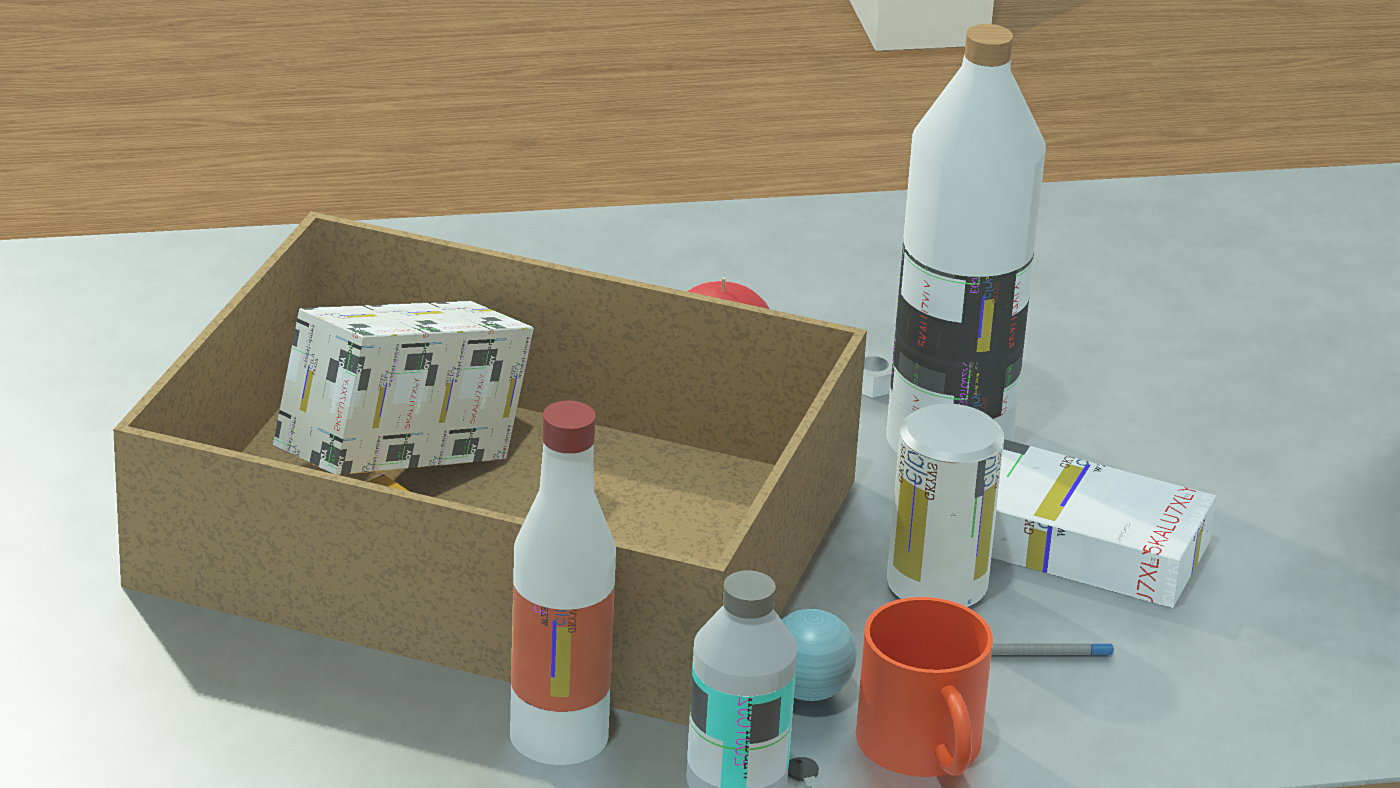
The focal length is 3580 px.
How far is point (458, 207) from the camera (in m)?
4.575
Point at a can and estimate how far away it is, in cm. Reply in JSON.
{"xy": [945, 504], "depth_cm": 225.7}
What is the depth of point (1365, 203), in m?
2.796
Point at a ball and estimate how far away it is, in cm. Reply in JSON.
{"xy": [821, 653], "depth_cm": 218.4}
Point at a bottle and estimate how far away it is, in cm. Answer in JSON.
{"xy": [563, 602], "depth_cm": 208.9}
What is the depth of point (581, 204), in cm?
459.6
